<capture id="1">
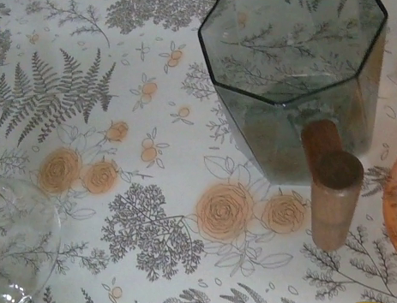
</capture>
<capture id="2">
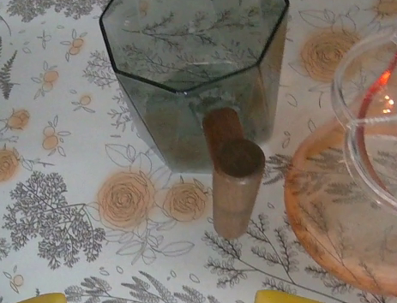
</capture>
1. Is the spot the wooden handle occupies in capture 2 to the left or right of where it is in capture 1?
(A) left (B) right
A
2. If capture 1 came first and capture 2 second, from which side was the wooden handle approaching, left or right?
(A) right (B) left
A
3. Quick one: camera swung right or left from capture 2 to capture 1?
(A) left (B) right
A
